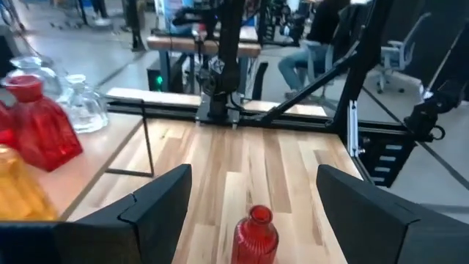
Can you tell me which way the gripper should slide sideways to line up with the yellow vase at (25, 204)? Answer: left
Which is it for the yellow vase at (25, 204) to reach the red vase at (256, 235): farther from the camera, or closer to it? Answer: farther
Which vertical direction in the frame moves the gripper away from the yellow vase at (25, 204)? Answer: up
